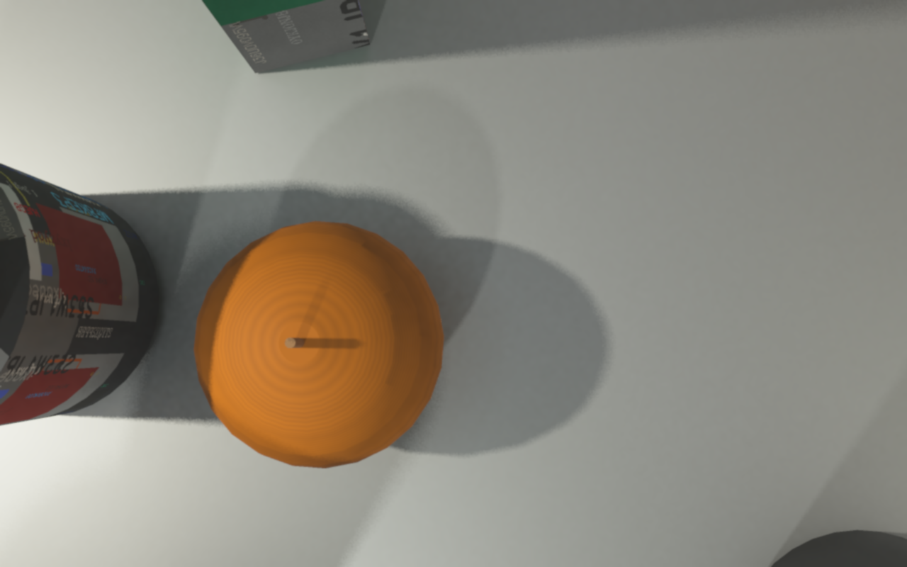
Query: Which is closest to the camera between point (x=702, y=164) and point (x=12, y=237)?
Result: point (x=12, y=237)
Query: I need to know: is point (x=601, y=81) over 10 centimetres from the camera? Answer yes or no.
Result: yes
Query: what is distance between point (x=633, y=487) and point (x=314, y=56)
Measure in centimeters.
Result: 18.4 centimetres
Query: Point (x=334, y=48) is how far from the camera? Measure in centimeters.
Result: 25.0 centimetres
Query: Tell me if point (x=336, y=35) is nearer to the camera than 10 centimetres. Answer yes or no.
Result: no
